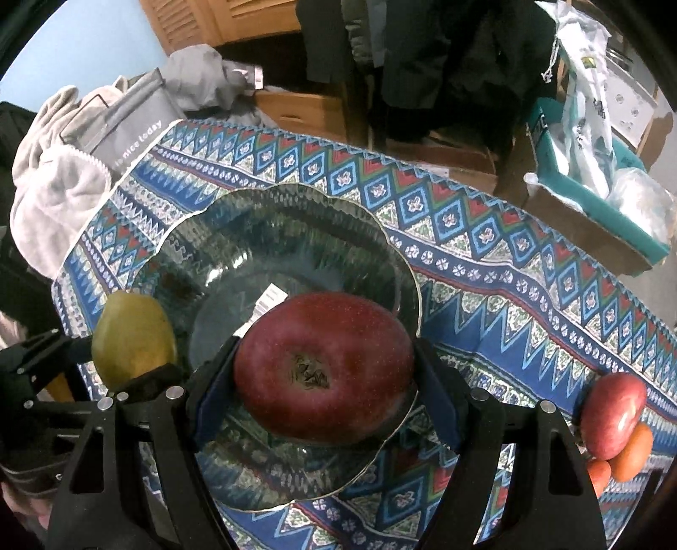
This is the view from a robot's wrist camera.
pixel 449,298 distance from viewpoint: 0.180 meters
pixel 518,345 distance from viewpoint: 0.140 meters
pixel 210,72 distance from viewpoint: 0.477 meters
pixel 166,207 distance from viewpoint: 0.293 meters
pixel 166,123 distance from viewpoint: 0.374 meters
pixel 210,306 distance from viewpoint: 0.222 meters
estimated depth of pixel 254,403: 0.084 meters
